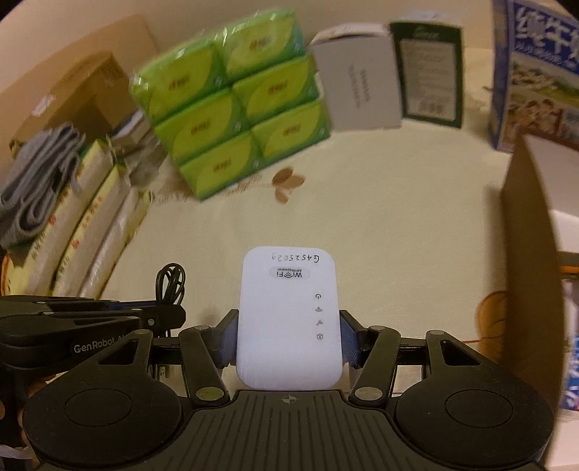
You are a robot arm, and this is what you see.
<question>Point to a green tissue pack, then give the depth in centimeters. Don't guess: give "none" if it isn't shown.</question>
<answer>(232, 105), 36 centimeters</answer>
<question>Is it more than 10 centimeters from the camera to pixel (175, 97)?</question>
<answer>yes</answer>
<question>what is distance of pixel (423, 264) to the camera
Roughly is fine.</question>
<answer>around 28 centimeters</answer>
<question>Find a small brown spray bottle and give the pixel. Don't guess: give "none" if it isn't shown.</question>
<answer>none</answer>
